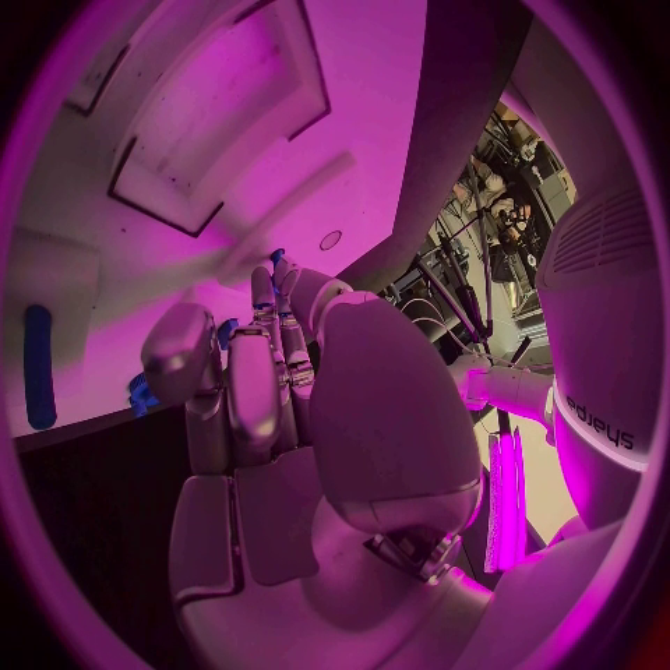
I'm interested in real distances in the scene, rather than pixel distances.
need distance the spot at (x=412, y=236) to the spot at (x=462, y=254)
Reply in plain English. In the real scene, the spot at (x=412, y=236) and the spot at (x=462, y=254) are separated by 137.6 cm, point to point.
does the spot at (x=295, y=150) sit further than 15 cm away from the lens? No
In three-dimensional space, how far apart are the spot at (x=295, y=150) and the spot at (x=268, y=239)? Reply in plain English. The spot at (x=295, y=150) and the spot at (x=268, y=239) sit about 5.1 cm from each other.
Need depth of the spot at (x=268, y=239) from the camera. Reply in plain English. From the viewpoint of this photo, the spot at (x=268, y=239) is 11.4 cm away.
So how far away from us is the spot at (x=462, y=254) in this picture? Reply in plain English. The distance from the camera to the spot at (x=462, y=254) is 126.1 cm.
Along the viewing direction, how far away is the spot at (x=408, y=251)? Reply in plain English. Relative to the camera, the spot at (x=408, y=251) sits at a depth of 40.6 cm.
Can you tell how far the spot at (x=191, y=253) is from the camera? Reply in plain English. From the lens, the spot at (x=191, y=253) is about 8.5 cm away.
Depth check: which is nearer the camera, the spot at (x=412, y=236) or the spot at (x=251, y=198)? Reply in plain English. Of the spot at (x=412, y=236) and the spot at (x=251, y=198), the camera is closer to the spot at (x=251, y=198).
